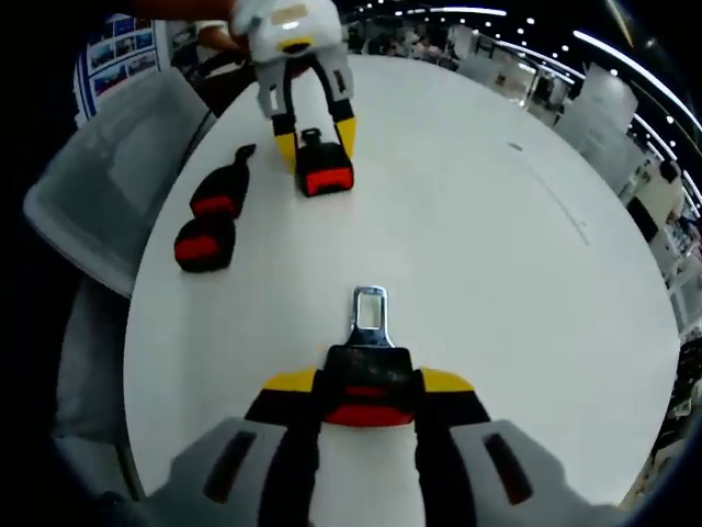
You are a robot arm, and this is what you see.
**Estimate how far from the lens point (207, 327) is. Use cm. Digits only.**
14.6

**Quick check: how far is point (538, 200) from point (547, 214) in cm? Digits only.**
2.8

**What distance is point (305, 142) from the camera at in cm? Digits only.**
27.6

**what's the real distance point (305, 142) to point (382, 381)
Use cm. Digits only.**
29.7

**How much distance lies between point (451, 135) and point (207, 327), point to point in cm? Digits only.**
43.3

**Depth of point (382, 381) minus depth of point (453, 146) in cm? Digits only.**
-19.6

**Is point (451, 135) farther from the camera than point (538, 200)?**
Yes.

